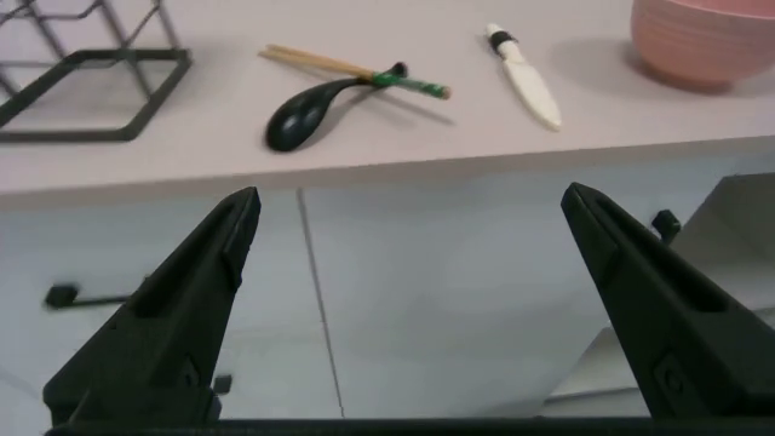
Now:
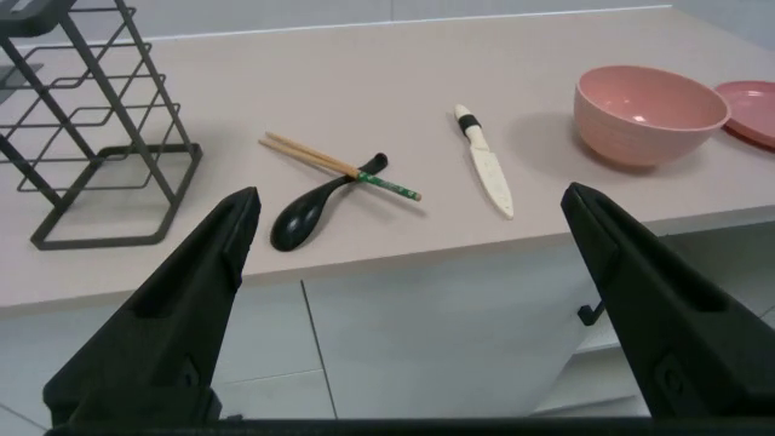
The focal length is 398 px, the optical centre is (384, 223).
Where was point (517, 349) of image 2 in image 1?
[545, 313]
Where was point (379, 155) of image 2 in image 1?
[399, 64]
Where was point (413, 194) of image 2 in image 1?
[440, 89]
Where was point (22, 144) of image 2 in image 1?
out of view
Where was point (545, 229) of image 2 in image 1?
[601, 142]
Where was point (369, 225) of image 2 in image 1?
[384, 131]
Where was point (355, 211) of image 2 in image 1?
[367, 117]
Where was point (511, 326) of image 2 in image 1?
[542, 281]
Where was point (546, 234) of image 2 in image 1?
[603, 147]
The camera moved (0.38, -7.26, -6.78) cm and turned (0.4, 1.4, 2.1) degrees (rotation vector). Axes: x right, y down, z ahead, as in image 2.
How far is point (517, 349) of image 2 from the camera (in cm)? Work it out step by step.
In image 1: (545, 313)
Lens distortion: small
Corrected for the turn = (545, 313) rotated by (-0.4, -1.4, -2.1) degrees = (537, 309)
Parallax in y = 309 - 349 = -40 px
Pixels from centre = 309 - 223 = 86 px
Depth = (focal length × move down - pixels from centre × move ahead) / parallax = (398 × (-7.26) - 86 × (-6.78)) / (-40) = (-2889.48 - (-583.08)) / (-40) = -2306.4 / (-40) = 57.7 cm
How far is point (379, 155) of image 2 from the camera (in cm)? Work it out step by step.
In image 1: (399, 64)
Lens distortion: small
Corrected for the turn = (399, 64) rotated by (-0.4, -1.4, -2.1) degrees = (383, 67)
Parallax in y = 67 - 155 = -88 px
Pixels from centre = 67 - 223 = -156 px
Depth = (focal length × move down - pixels from centre × move ahead) / parallax = (398 × (-7.26) - (-156) × (-6.78)) / (-88) = (-2889.48 - 1057.68) / (-88) = -3947.16 / (-88) = 44.9 cm
